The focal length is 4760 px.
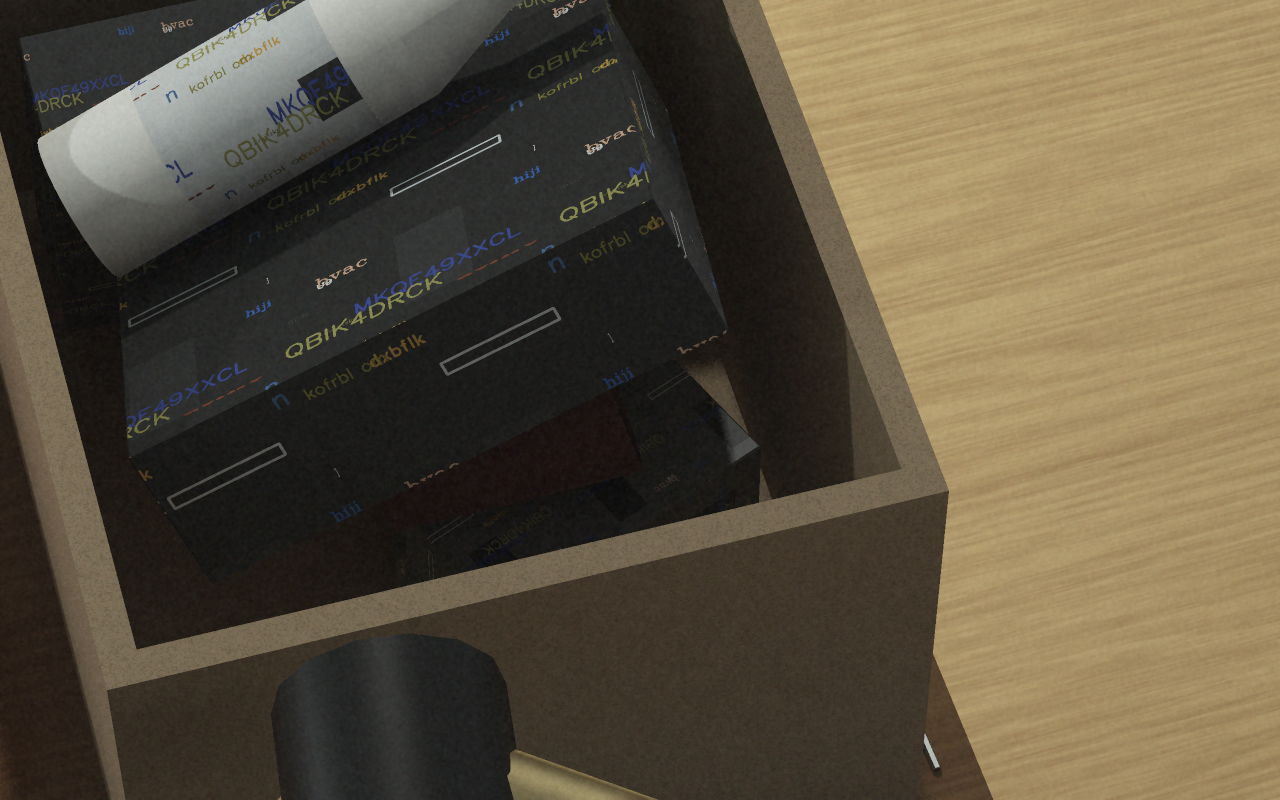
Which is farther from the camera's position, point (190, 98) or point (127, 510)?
point (127, 510)

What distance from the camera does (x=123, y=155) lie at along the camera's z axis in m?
1.750

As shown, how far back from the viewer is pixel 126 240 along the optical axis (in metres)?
1.759

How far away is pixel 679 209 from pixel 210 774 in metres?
0.265

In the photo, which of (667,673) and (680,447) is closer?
(667,673)

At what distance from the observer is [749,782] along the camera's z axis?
5.867 ft

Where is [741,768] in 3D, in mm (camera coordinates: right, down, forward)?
(38, 138, 1778)

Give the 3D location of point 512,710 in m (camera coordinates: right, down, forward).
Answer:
(-0.045, 0.111, 1.698)

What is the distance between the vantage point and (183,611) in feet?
6.197

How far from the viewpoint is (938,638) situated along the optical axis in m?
2.844

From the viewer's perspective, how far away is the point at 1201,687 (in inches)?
111.20

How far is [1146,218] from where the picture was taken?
3025 millimetres

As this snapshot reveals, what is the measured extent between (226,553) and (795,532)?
0.213 m

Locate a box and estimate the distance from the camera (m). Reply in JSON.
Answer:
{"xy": [417, 295], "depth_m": 1.688}

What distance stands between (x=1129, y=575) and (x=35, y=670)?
3.699ft

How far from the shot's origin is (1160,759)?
2.796 meters

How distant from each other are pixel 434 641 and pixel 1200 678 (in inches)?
54.13

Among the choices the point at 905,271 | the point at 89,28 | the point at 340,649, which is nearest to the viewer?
the point at 340,649
